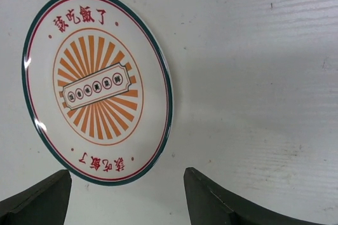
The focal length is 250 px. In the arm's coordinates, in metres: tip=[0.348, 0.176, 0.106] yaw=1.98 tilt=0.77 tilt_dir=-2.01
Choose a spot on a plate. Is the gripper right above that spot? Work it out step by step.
Plate: at (98, 89)
Going straight down, the gripper lands at: (180, 137)
Offset right in the picture ≈ -0.082 m
Offset up in the picture ≈ 0.037 m
Picture right, in the arm's axes = (cos(yaw), sin(yaw)) = (cos(1.98), sin(1.98)) = (-0.398, 0.917)
Picture up, in the arm's axes = (-sin(yaw), cos(yaw)) = (-0.917, -0.398)
Move = offset right × picture right + offset up × picture up = -0.082 × (-0.398, 0.917) + 0.037 × (-0.917, -0.398) = (-0.001, -0.090) m
New position = tip + move = (0.348, 0.176) + (-0.001, -0.090) = (0.347, 0.086) m
Length of the move = √((-0.001)² + (-0.090)²) = 0.090 m
Lined up (within 0.02 m)? 0.090 ≥ 0.02, so no
